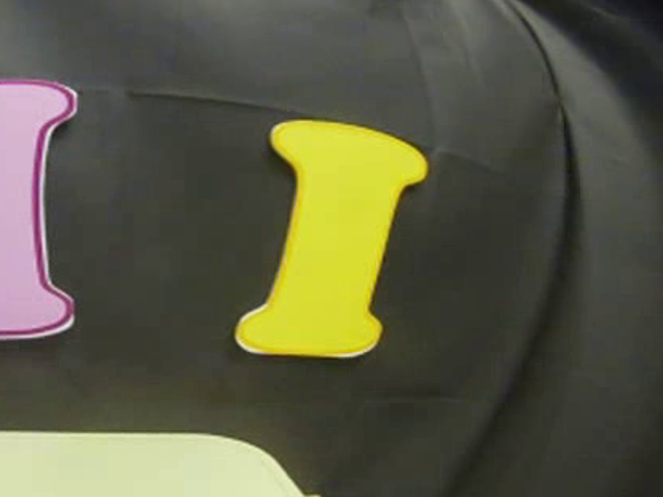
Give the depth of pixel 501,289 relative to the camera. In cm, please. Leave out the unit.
67.7
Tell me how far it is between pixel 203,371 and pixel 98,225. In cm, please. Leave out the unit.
20.3
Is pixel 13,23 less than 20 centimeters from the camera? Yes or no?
No.
